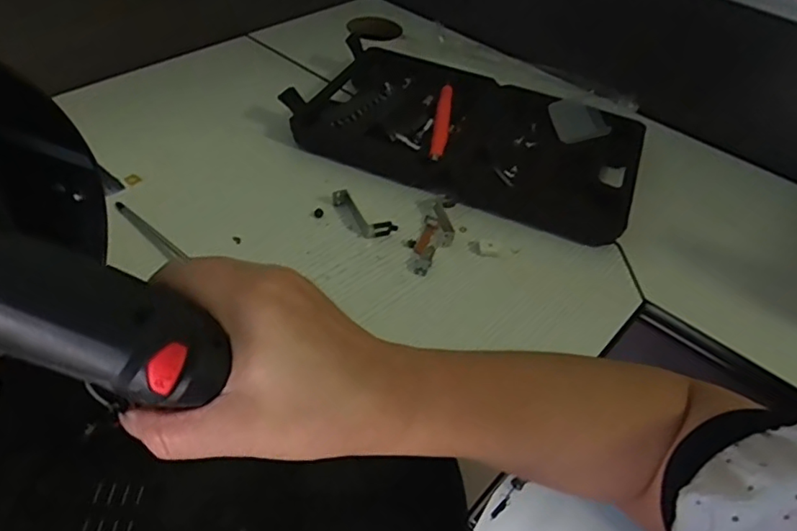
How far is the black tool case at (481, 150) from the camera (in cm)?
60.8
